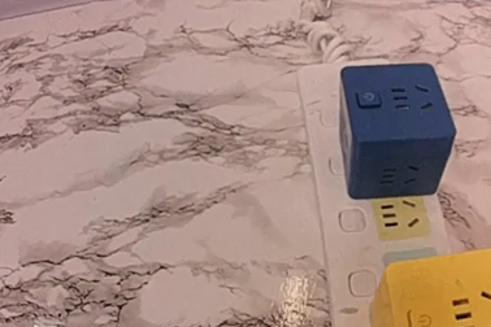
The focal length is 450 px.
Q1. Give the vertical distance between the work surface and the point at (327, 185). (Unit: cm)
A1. 2.9 centimeters

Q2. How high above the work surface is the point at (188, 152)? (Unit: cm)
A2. 0.0 centimeters

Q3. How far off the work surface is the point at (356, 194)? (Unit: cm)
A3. 3.5 centimeters

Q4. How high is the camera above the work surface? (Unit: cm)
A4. 27.1 centimeters

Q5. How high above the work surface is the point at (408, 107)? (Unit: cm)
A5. 8.9 centimeters

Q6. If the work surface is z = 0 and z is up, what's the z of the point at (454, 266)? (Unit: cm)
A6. 9.0 centimeters

